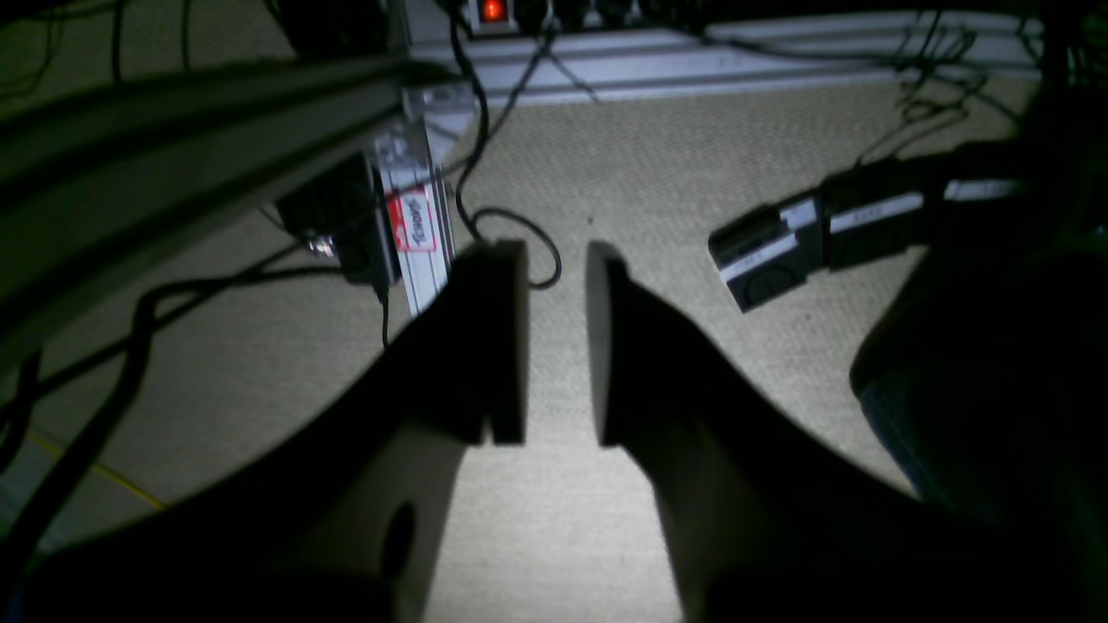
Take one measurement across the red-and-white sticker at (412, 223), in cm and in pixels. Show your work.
True size ~ 6.8 cm
Opposite edges: (406, 194), (418, 251)
Apparent size = sqrt((418 - 406)**2 + (251 - 194)**2) = 58 px
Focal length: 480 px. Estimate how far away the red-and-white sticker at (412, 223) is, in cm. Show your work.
Depth = focal length * true size / apparent size = 480 * 6.8 / 58 = 56.3 cm
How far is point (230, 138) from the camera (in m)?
0.24
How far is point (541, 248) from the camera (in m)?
0.66
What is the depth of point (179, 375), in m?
0.82
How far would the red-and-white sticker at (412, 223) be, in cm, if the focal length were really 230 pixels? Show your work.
Depth = focal length * true size / apparent size = 230 * 6.8 / 58 = 27.0 cm
